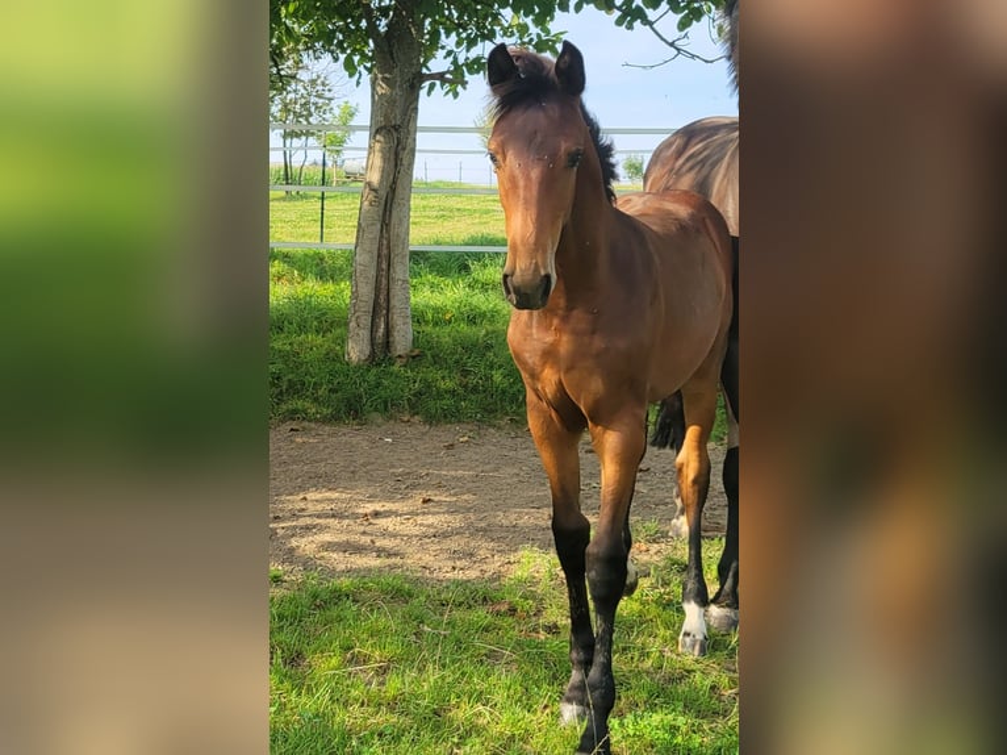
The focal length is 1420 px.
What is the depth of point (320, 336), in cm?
593.8
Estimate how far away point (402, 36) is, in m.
5.506
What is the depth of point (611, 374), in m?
3.055
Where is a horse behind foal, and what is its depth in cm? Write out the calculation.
Location: (717, 182)
Edges: (722, 629), (732, 50)
Apparent size = √((732 - 722)² + (629 - 50)²) = 579 px
Real size ≈ 175.0 cm
Distance from the camera = focal length × real size / apparent size = 1420 × 175.0 / 579 = 429.2 cm
